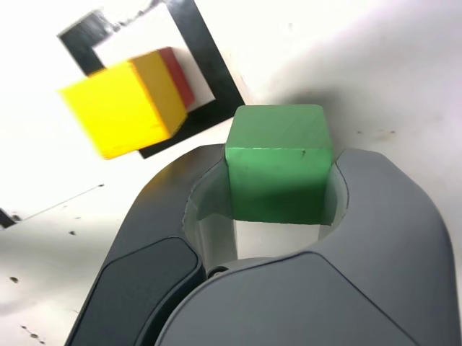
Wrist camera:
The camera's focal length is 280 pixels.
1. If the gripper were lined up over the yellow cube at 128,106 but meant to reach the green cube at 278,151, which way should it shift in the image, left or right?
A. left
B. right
B
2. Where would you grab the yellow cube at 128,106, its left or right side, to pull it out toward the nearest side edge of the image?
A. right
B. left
B
